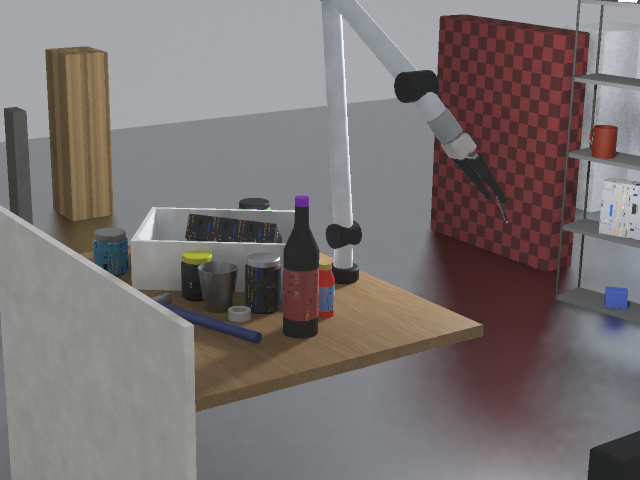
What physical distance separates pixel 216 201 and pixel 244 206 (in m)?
2.846

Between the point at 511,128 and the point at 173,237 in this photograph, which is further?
the point at 511,128

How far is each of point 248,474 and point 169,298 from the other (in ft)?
2.415

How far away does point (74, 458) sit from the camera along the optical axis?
107.02 inches

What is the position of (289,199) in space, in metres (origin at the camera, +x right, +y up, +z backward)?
(-0.154, 0.205, -5.988)

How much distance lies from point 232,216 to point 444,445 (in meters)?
0.940

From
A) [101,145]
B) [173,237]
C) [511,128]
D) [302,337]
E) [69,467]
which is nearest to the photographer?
[302,337]

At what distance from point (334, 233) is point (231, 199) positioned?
124.80 inches

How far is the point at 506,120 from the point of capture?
4.978 m

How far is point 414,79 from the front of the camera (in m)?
2.305

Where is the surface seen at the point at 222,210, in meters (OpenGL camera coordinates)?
(-0.250, 0.076, -3.044)

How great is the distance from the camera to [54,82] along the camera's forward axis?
214.96 inches

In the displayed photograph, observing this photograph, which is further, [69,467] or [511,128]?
[511,128]

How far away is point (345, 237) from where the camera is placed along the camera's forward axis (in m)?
2.835

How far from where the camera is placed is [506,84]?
494.5cm

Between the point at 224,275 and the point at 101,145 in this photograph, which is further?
the point at 101,145

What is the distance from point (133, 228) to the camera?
5.450m

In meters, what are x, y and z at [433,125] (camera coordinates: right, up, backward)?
(0.225, 0.227, -2.346)

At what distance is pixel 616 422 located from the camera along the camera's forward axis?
356.2 cm

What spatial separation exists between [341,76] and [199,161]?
4.051 metres

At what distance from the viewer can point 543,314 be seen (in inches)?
175.05

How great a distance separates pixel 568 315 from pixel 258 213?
180.6 centimetres

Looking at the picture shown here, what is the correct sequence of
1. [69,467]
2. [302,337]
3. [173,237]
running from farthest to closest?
1. [173,237]
2. [69,467]
3. [302,337]
